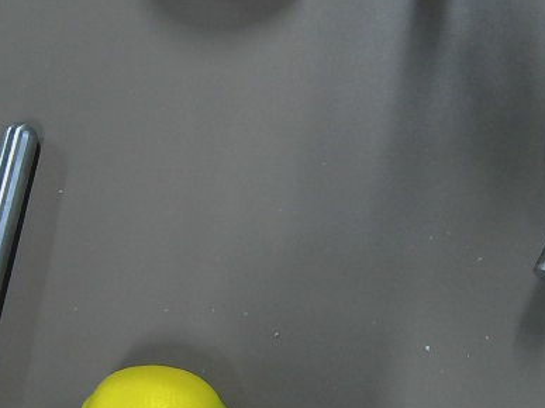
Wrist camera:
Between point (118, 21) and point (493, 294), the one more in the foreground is point (493, 294).
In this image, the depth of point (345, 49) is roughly 46.2 cm.
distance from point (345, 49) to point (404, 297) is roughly 17.9 cm
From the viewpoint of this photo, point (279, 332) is 42.4 cm away.
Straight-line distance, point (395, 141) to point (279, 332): 15.0 cm.
